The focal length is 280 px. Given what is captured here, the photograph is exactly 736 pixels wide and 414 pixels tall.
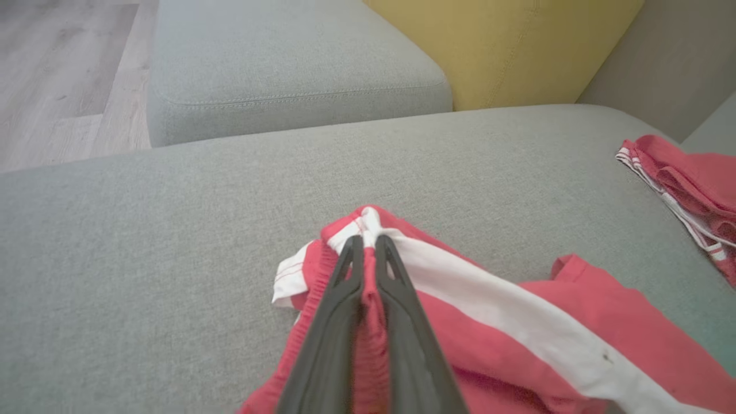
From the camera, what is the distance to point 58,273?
0.586ft

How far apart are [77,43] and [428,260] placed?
183.2cm

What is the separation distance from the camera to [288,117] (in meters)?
0.448

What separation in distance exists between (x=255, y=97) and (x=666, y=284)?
0.533m

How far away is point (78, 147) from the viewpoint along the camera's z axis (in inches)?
29.79

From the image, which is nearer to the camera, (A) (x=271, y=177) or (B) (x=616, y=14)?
(A) (x=271, y=177)

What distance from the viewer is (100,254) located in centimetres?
19.1

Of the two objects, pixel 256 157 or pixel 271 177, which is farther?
pixel 256 157

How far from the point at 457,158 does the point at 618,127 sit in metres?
0.357

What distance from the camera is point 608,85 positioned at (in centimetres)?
60.8

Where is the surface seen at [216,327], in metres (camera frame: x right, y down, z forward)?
(-0.092, 0.066, 0.169)

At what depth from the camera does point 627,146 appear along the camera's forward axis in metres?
0.359

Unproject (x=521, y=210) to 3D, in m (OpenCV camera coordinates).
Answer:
(0.145, -0.008, 0.264)

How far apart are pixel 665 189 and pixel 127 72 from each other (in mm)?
1557

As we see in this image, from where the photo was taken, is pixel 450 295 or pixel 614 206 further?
pixel 614 206

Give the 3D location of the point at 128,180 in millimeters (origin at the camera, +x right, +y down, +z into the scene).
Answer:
(-214, -35, 244)

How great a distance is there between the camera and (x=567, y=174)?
12.39 inches

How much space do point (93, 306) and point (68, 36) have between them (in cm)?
180.0

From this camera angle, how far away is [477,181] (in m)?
0.284

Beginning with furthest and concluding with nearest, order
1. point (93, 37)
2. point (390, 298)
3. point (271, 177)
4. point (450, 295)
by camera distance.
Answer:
point (93, 37), point (271, 177), point (450, 295), point (390, 298)

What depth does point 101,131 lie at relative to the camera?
0.808m

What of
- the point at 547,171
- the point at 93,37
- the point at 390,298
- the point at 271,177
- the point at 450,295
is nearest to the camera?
the point at 390,298

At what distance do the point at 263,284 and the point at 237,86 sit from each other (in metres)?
0.358
